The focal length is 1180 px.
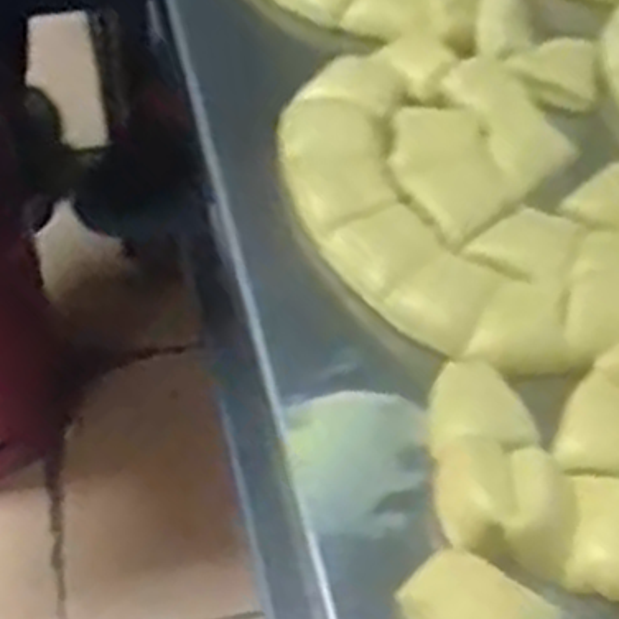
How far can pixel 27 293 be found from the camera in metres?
1.58

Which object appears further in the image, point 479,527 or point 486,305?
point 486,305

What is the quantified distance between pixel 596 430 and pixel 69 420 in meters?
1.14

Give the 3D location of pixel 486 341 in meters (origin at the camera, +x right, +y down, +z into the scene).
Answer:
(0.071, 0.013, 0.474)

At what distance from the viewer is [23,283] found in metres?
1.60

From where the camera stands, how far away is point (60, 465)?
148.5cm

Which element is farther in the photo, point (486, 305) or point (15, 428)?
point (15, 428)

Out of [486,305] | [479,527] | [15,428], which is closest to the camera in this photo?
[479,527]

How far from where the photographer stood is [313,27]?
24.40 inches

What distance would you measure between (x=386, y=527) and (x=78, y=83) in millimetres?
1565

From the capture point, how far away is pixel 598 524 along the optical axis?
0.41 metres

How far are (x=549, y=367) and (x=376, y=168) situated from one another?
12.4 cm

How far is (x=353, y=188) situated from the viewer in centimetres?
52.3

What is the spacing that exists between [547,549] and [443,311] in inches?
4.71

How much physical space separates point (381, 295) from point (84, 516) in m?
1.01

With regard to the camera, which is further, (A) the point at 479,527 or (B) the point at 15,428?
(B) the point at 15,428

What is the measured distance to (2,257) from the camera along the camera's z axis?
1559 millimetres

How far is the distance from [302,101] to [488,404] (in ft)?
0.61

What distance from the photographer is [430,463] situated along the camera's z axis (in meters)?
0.44

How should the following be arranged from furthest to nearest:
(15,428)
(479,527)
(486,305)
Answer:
(15,428)
(486,305)
(479,527)

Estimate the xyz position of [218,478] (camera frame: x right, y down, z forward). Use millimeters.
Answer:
(-110, 203, 1413)

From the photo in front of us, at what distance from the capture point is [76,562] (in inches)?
54.17

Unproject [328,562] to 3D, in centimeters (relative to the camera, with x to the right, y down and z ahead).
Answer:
(0.7, 9.0, 41.6)
